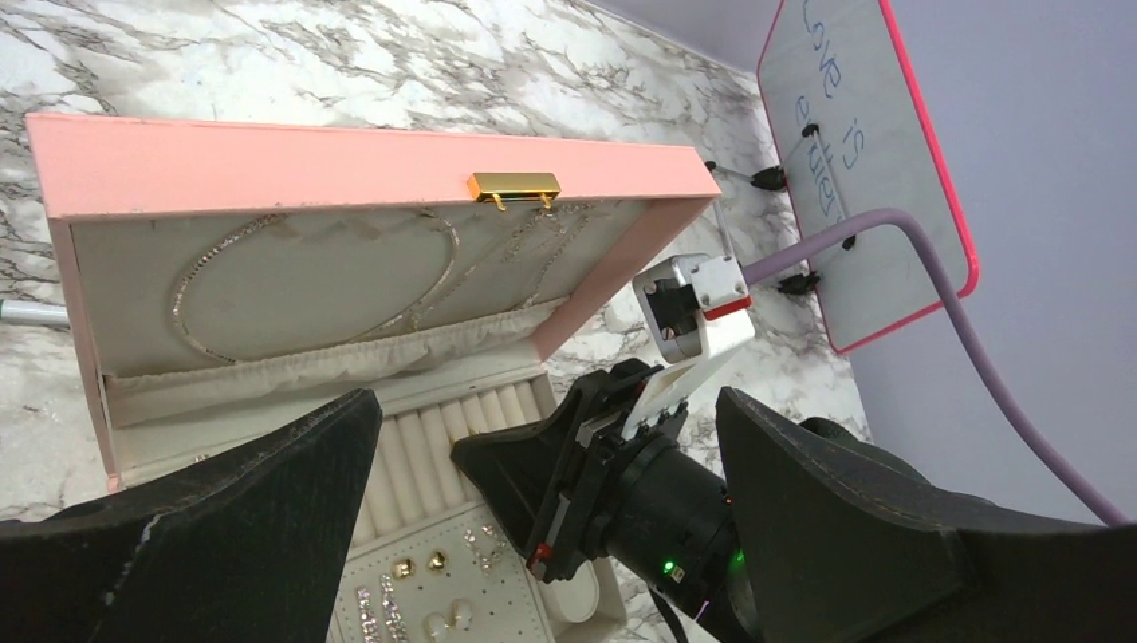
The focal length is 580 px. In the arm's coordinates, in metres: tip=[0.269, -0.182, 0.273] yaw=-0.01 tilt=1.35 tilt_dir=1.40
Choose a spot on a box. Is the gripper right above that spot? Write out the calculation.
Box: pixel (302, 264)
Where the gripper would land: (302, 509)
Offset right in the image ≈ -0.054 m
Offset up in the image ≈ 0.056 m
Image right, in the arm's axes = (cos(yaw), sin(yaw)) = (cos(-0.01), sin(-0.01)) = (1.000, -0.010)
Image up, in the arm's axes = (-sin(yaw), cos(yaw)) = (0.010, 1.000)
Move = offset right · image right + offset up · image up = -0.054 · (1.000, -0.010) + 0.056 · (0.010, 1.000) = (-0.053, 0.057) m
New position = tip + move = (0.269, -0.182) + (-0.053, 0.057) = (0.216, -0.125) m
Length of the move = √((-0.053)² + 0.057²) = 0.078 m
Lined up (within 0.02 m)? 0.078 ≥ 0.02, so no
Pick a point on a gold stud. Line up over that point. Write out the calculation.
Gold stud: pixel (404, 568)
Where the gripper would land: (302, 509)
Offset right in the image ≈ 0.038 m
Offset up in the image ≈ -0.034 m
Image right, in the arm's axes = (cos(yaw), sin(yaw)) = (cos(-0.01), sin(-0.01)) = (1.000, -0.010)
Image up, in the arm's axes = (-sin(yaw), cos(yaw)) = (0.010, 1.000)
Move = offset right · image right + offset up · image up = 0.038 · (1.000, -0.010) + (-0.034) · (0.010, 1.000) = (0.038, -0.034) m
New position = tip + move = (0.269, -0.182) + (0.038, -0.034) = (0.307, -0.216) m
Length of the move = √(0.038² + (-0.034)²) = 0.051 m
Lined up to begin with (within 0.02 m)? 0.051 ≥ 0.02, so no
